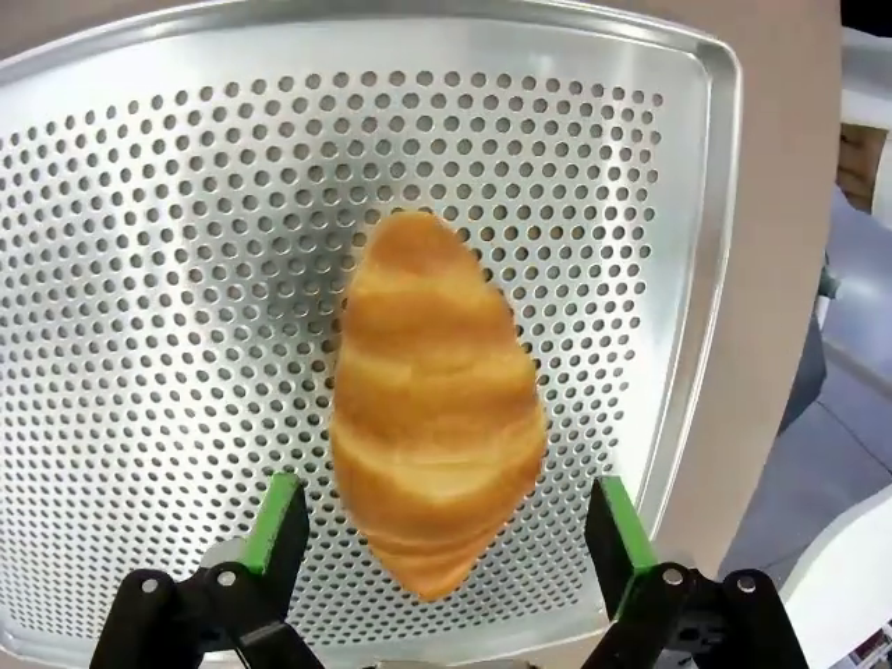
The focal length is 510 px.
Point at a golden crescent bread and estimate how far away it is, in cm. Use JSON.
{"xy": [435, 404], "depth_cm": 13.1}
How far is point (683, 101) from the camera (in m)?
0.152
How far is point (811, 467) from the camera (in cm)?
152.0
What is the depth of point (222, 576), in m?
0.088
